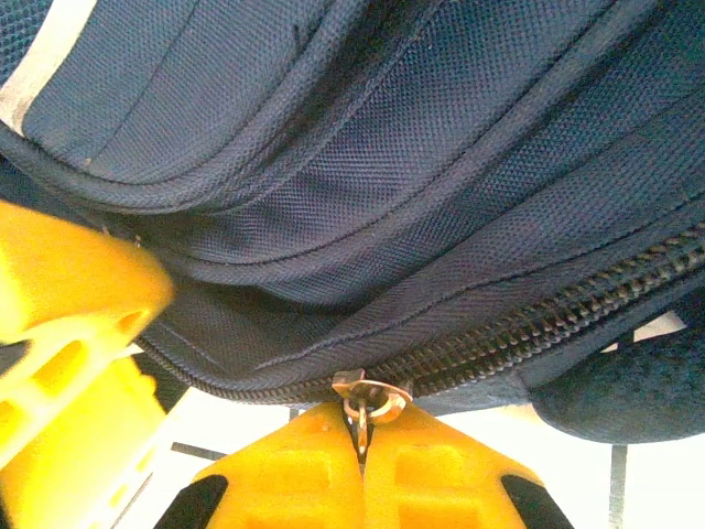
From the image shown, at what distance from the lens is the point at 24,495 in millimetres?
106

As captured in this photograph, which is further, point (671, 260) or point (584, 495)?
point (584, 495)

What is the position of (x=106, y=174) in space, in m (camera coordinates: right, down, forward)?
(-0.048, -0.019, 0.085)

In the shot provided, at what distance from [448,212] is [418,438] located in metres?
0.04

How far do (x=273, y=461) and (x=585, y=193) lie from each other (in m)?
0.07

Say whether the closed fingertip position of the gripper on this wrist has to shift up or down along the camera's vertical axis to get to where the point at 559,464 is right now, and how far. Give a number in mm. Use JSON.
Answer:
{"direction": "down", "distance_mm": 22}

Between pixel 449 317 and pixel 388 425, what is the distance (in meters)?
0.02

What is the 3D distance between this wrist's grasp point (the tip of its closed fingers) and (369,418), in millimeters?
15

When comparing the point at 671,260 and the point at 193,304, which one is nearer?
the point at 671,260

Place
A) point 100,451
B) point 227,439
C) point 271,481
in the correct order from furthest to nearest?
point 227,439
point 100,451
point 271,481

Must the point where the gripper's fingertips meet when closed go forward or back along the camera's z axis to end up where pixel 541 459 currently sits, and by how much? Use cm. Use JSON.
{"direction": "forward", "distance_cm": 3.3}

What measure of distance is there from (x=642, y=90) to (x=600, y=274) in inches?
1.18

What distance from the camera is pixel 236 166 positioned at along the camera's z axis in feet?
0.25

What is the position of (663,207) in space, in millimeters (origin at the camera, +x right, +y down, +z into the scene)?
(51, -10, 70)

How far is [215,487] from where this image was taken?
0.06m

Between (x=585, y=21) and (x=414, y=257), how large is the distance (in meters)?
0.05

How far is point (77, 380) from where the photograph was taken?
0.249 ft

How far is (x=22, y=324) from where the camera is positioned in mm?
61

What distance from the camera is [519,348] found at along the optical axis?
3.07 inches

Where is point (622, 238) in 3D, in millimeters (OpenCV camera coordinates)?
(46, -5, 73)

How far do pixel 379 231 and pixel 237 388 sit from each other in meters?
0.04

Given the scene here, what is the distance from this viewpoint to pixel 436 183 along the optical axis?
7.6cm

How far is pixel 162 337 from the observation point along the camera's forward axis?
9.5 cm

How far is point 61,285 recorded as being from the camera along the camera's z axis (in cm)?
7.0

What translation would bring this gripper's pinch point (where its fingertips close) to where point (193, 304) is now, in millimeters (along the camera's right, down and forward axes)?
(-38, -26, 5)

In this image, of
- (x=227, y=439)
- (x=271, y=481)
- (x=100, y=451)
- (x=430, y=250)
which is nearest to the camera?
(x=271, y=481)

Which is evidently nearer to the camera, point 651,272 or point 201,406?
point 651,272
